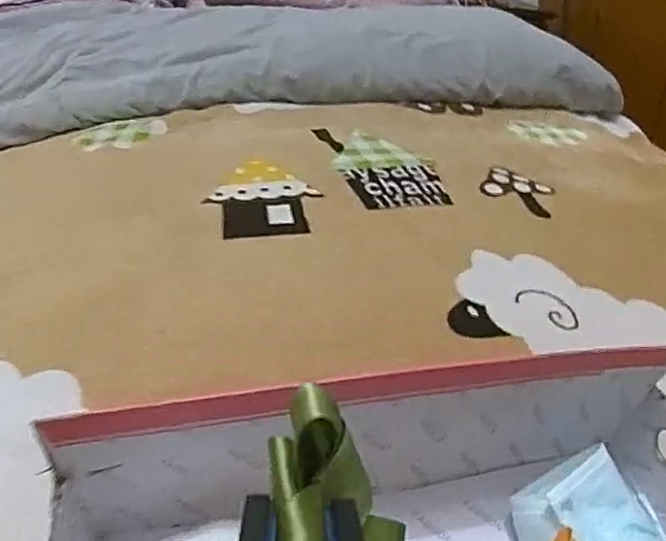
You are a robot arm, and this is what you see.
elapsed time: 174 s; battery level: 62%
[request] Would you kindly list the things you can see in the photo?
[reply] I can see a bed with a patterned cover, grey bedding, an open box, a looped ribbon held by a gripper, and a pale blue packet-like item.
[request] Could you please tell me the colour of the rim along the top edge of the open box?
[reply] The rim of the box is pinkish red.
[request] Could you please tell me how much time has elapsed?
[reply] The elapsed time is 174 seconds.
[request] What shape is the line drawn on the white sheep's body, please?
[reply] A spiral
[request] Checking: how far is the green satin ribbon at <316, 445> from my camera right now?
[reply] 117 millimetres
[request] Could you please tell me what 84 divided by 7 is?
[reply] It is 12
